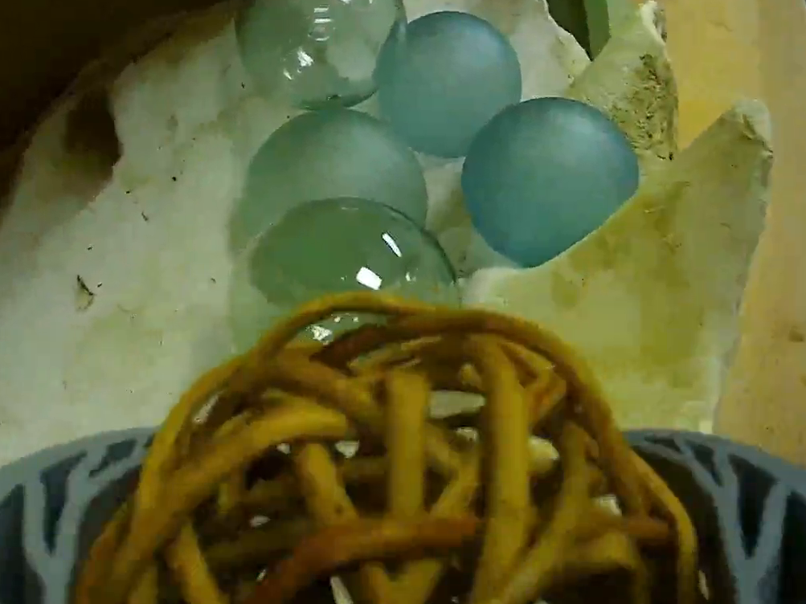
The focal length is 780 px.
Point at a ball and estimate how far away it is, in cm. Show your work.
Pixel: (549, 171)
Edges: (475, 228), (610, 121)
Span in pixels = sqrt((610 - 475)**2 + (228 - 121)**2) = 172 px
True span ~ 8.4 cm
Depth = focal length * true span / span in pixels = 780 * 8.4 / 172 = 38.1 cm
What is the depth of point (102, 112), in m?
0.41
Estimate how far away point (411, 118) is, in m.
0.47
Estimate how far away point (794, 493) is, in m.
0.09
